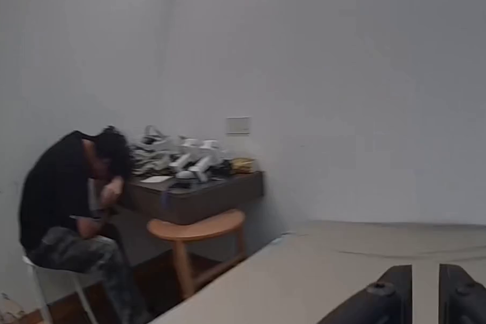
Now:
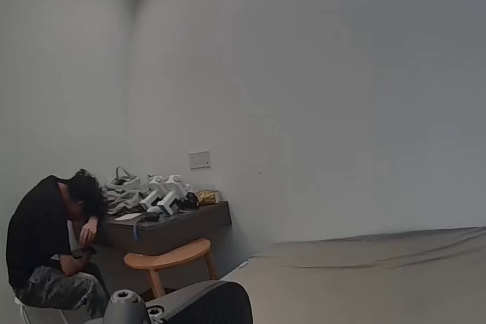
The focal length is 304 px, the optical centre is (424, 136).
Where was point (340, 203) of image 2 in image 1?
[384, 187]
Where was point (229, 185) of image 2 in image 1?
[268, 154]
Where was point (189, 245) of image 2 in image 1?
[220, 216]
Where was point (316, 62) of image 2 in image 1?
[374, 37]
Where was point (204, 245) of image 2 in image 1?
[238, 218]
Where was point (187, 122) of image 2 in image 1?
[227, 85]
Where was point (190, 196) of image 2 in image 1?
[225, 164]
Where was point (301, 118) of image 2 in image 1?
[353, 93]
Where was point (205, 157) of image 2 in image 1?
[244, 124]
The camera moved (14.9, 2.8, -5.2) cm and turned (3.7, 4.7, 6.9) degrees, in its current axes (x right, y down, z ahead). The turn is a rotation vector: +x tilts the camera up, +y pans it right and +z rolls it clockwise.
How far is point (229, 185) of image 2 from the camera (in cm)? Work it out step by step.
Same point in image 1: (268, 154)
Lens distortion: too large to triangulate
Depth by eye ≈ 148.9 cm
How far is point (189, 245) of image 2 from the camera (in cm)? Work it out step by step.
Same point in image 1: (220, 216)
Lens distortion: too large to triangulate
Depth by eye ≈ 108.7 cm
